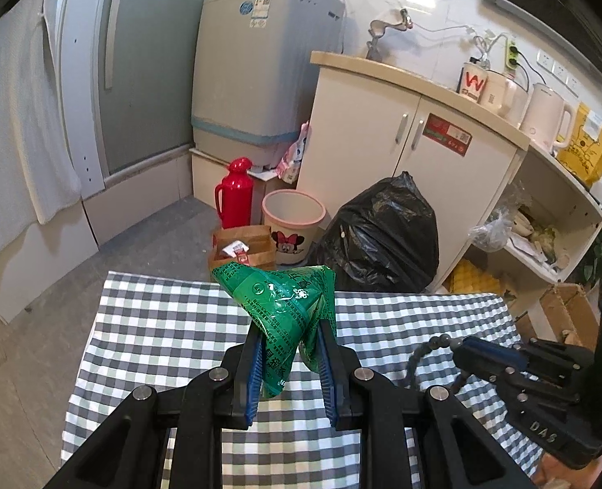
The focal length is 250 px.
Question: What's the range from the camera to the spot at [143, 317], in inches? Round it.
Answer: 8

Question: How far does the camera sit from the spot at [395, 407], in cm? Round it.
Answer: 6

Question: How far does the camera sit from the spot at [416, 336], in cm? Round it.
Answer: 26

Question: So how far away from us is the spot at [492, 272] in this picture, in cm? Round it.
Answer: 100

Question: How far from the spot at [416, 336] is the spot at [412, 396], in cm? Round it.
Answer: 22

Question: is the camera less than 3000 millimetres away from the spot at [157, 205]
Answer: yes

